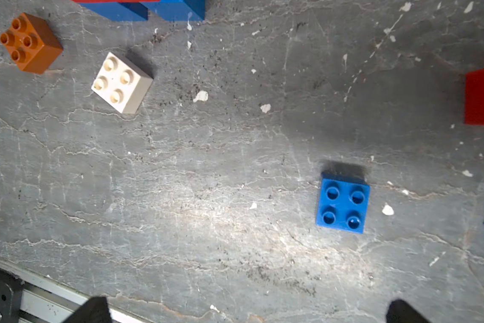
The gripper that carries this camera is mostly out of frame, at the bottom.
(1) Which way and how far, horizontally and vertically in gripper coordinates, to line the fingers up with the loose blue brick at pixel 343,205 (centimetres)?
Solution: 6.0 centimetres to the right, 2.9 centimetres down
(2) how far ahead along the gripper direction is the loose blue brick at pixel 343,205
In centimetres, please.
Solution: 9.4 centimetres
